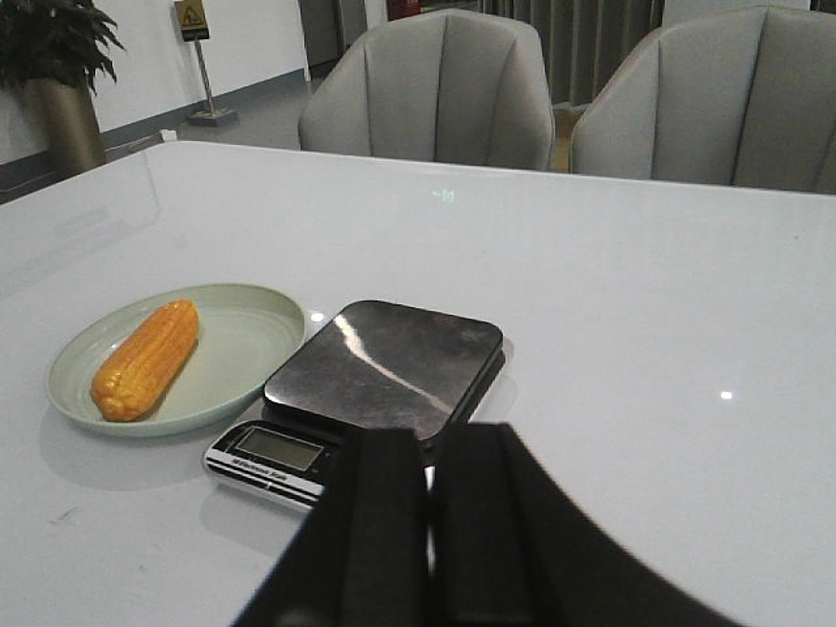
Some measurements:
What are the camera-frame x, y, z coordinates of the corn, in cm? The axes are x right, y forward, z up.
-19.7, 45.3, -5.7
